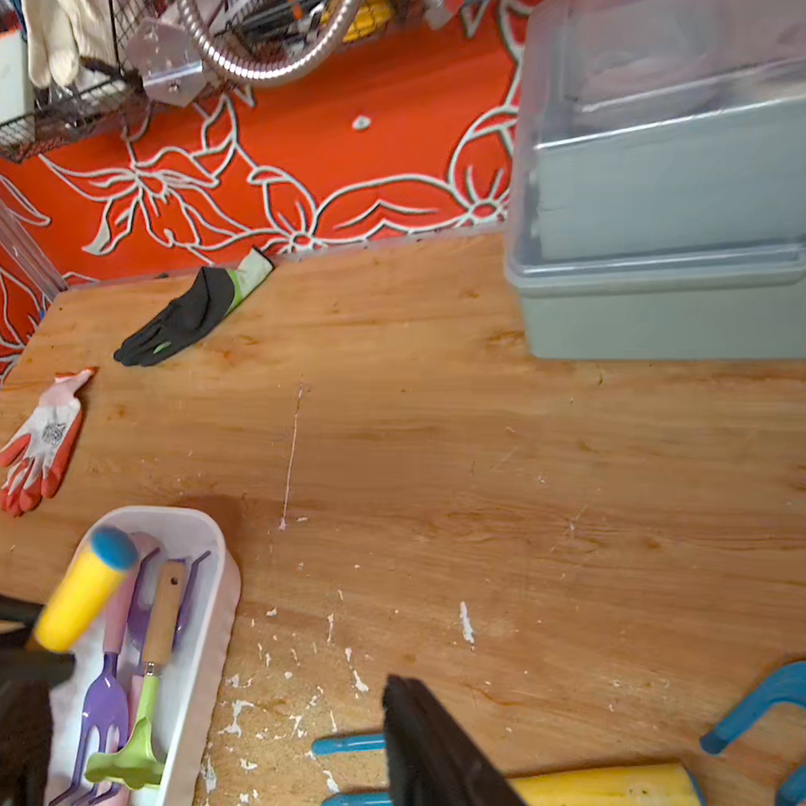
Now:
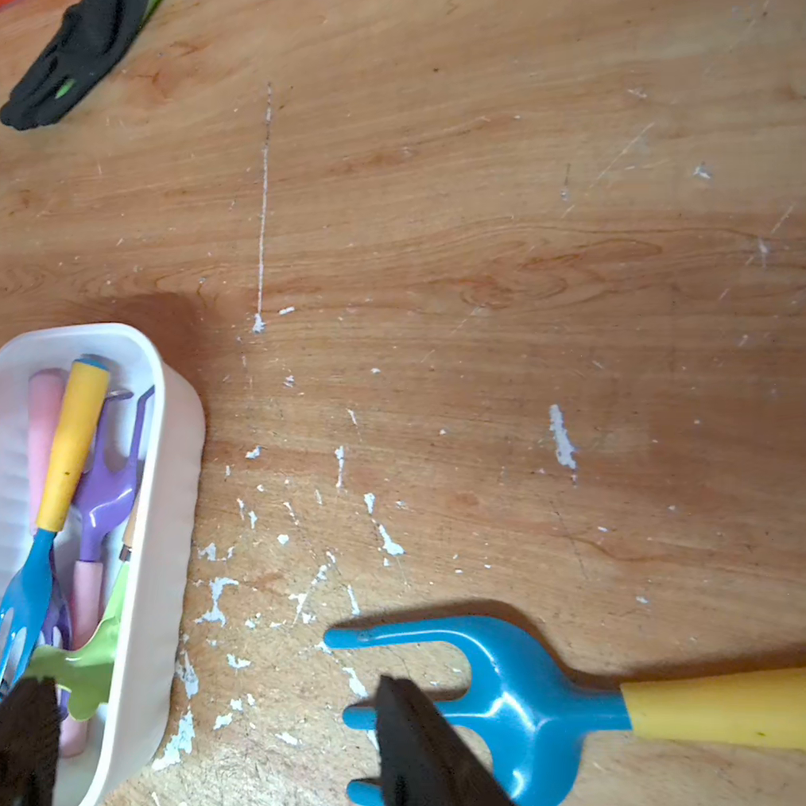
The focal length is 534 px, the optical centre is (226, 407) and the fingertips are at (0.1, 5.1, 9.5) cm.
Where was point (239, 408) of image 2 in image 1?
[265, 580]
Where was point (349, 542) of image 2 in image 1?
[333, 680]
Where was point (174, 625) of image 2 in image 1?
[203, 734]
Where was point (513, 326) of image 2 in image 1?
[441, 550]
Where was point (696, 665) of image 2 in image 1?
[536, 771]
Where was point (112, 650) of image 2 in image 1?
[152, 747]
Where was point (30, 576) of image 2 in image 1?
[109, 693]
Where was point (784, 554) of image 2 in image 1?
[583, 705]
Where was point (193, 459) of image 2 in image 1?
[231, 611]
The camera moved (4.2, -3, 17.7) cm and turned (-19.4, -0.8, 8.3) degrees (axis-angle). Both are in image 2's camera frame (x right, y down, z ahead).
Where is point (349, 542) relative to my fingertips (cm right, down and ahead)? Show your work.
In image 1: (333, 680)
Lens distortion: small, but non-square pixels can throw off triangulation
Estimated depth ≈ 27.7 cm
Right of the camera ≈ 6.4 cm
Down from the camera ≈ 6.5 cm
Offset = (right, down, depth) − fingertips = (6.4, 6.5, 27.7) − (0.1, 5.1, 9.5) = (6.3, 1.4, 18.2) cm
Between the fingers? no
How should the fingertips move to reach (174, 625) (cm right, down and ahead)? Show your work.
In image 1: (203, 734)
Lens distortion: small, but non-square pixels can throw off triangulation
Estimated depth ≈ 30.2 cm
Right of the camera ≈ -2.9 cm
Down from the camera ≈ 11.5 cm
Offset = (right, down, depth) − fingertips = (-2.9, 11.5, 30.2) − (0.1, 5.1, 9.5) = (-3.0, 6.4, 20.7) cm
Between the fingers? no
